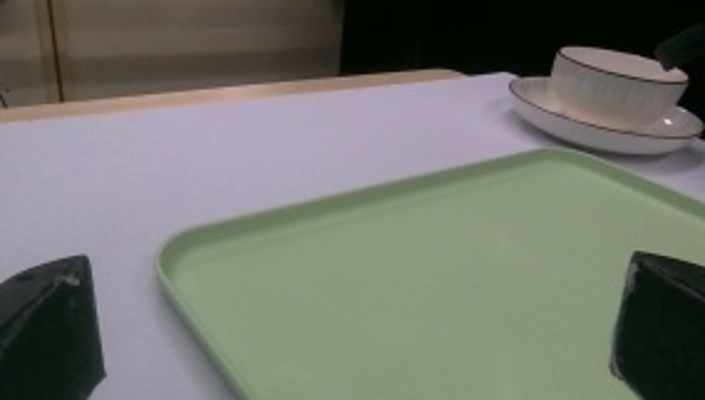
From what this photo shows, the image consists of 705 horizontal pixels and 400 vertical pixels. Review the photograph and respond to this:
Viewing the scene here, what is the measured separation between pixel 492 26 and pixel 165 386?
1.119 meters

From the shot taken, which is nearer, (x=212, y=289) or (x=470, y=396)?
(x=470, y=396)

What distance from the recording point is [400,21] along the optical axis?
1396mm

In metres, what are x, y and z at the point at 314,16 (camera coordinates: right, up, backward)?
(-0.130, 0.587, -1.771)

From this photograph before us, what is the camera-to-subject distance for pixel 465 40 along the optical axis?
1.242 meters

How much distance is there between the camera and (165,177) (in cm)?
35.6

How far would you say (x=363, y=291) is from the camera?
0.899ft

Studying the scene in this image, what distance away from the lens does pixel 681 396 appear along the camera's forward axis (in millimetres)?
80

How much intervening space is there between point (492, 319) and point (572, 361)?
1.55 inches

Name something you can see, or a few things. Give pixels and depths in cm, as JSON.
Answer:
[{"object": "tray", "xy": [517, 314], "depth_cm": 27.8}]

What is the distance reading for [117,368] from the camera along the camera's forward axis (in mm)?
205

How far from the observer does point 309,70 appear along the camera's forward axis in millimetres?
1849

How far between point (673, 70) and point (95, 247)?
0.562 m

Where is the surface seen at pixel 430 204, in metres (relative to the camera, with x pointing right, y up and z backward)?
(0.051, -0.004, -0.371)

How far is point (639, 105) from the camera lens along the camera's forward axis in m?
0.524

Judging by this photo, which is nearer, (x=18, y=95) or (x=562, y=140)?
(x=562, y=140)

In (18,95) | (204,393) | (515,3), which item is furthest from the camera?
(18,95)

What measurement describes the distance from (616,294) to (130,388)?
258mm
